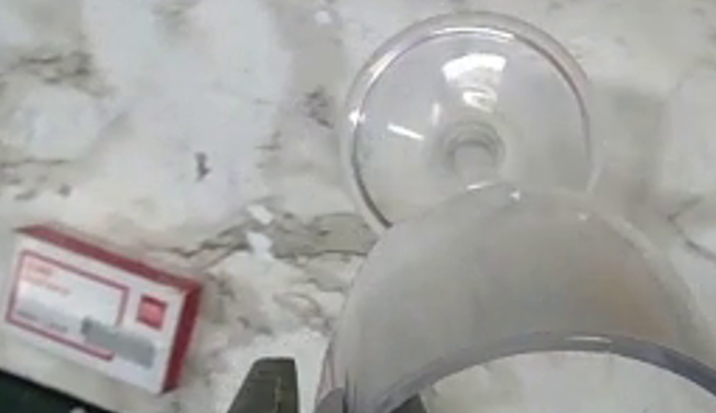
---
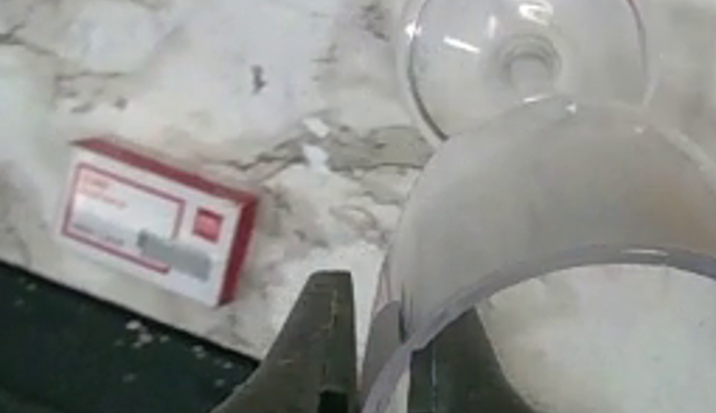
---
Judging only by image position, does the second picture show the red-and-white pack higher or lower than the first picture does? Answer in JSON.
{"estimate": "higher"}

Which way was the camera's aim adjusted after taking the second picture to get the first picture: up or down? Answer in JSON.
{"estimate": "up"}

